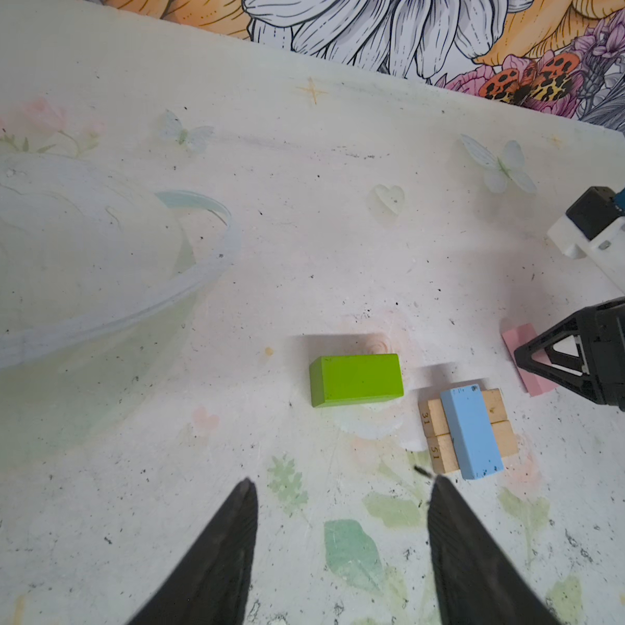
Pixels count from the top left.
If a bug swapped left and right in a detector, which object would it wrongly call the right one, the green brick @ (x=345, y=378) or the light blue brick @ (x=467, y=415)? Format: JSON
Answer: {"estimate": "the green brick"}
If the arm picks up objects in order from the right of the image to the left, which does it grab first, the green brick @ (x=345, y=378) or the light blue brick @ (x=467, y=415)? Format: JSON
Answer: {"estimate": "the light blue brick"}
